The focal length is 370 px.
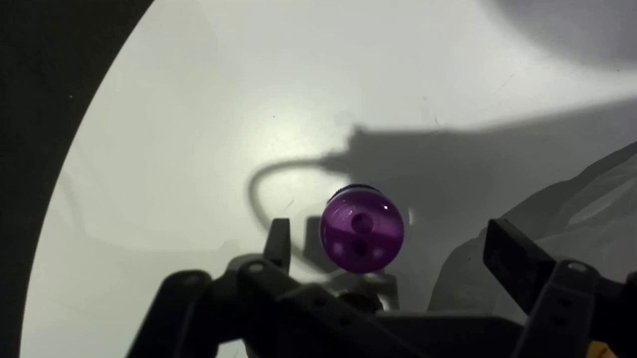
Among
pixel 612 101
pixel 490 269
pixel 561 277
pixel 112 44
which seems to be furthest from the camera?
pixel 112 44

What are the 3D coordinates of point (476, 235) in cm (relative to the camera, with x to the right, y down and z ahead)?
(10.4, 3.6, 24.4)

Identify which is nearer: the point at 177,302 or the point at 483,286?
the point at 177,302

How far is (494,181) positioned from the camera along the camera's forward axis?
24.1 centimetres

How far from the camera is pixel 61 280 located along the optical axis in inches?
10.72

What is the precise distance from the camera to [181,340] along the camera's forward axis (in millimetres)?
84

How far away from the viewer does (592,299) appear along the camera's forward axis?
93 millimetres

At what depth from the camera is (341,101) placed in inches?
9.72

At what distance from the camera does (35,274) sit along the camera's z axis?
0.274 metres

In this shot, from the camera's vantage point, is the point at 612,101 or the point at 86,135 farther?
the point at 86,135

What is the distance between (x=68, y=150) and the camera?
0.266m

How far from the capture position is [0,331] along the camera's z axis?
11.02 inches

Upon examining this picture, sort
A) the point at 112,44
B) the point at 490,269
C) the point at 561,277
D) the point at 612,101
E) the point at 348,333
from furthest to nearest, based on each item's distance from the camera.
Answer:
1. the point at 112,44
2. the point at 612,101
3. the point at 490,269
4. the point at 561,277
5. the point at 348,333

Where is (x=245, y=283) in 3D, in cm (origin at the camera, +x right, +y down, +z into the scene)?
(-2.2, 3.0, 10.8)

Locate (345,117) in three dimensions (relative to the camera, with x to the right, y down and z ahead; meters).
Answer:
(0.017, -0.044, 0.247)

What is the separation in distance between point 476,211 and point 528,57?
0.343 ft

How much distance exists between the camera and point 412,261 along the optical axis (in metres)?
0.248

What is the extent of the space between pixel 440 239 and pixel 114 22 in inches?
10.73

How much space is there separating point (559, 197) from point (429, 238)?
0.088 m

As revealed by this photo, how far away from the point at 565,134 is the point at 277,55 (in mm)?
196

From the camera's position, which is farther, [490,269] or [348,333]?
[490,269]

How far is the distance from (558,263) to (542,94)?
15.8 cm

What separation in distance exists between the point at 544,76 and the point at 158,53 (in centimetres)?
26.0
